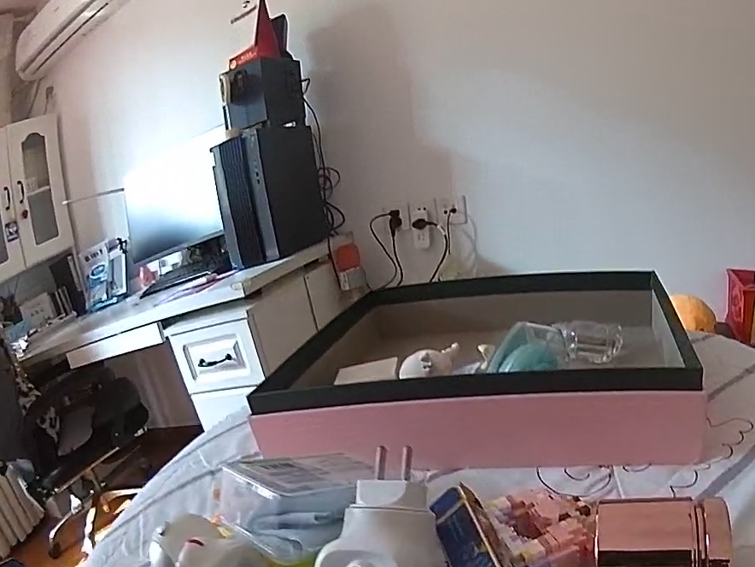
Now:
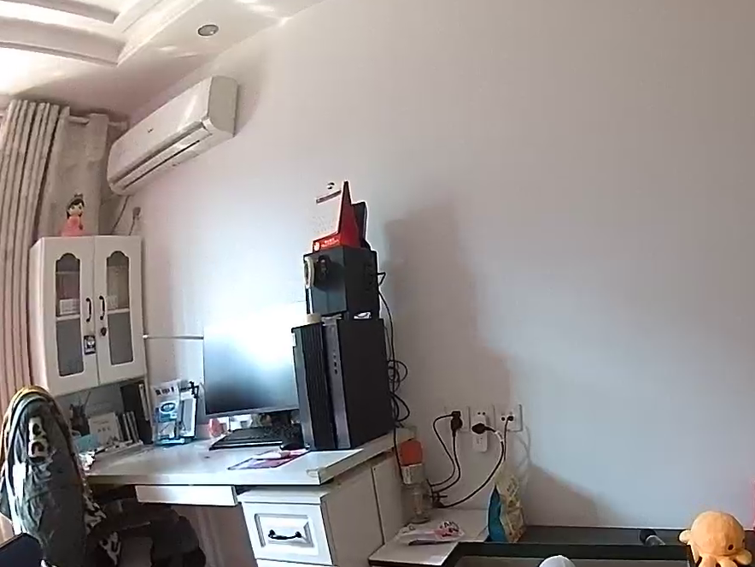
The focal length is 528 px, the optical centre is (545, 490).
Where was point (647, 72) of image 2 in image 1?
out of view
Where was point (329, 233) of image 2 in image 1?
[245, 48]
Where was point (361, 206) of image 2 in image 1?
[280, 19]
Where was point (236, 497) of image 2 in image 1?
[163, 332]
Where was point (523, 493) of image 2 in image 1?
hidden
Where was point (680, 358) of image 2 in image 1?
[639, 140]
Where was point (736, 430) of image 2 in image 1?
[703, 215]
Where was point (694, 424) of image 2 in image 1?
[657, 208]
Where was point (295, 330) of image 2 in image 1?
[214, 149]
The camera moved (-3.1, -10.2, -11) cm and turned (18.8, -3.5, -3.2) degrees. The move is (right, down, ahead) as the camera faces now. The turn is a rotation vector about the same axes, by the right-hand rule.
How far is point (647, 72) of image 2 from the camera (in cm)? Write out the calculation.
In image 1: out of view, so can't triangulate
Depth ≈ 123.7 cm
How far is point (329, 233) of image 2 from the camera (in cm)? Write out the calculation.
In image 1: (245, 48)
Lens distortion: too large to triangulate
Depth ≈ 130.4 cm
